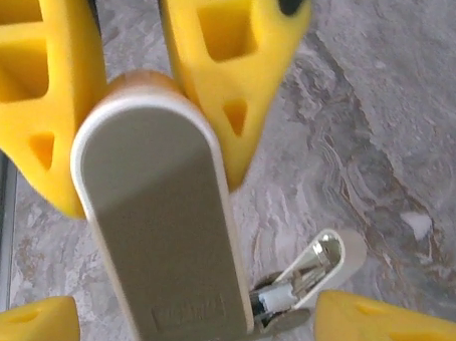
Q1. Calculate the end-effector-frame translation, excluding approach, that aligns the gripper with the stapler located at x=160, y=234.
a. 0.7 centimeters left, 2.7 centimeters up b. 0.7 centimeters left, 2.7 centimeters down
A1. a

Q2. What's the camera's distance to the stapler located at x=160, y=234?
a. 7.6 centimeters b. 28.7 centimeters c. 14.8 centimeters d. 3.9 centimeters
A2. a

